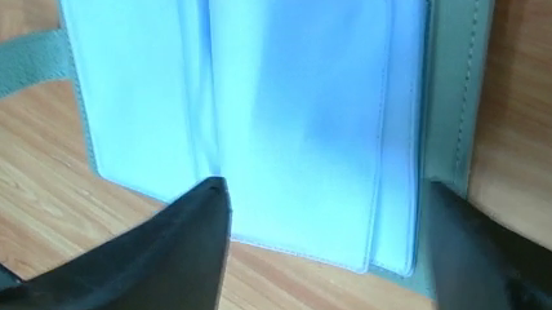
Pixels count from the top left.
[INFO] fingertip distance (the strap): 13.8cm
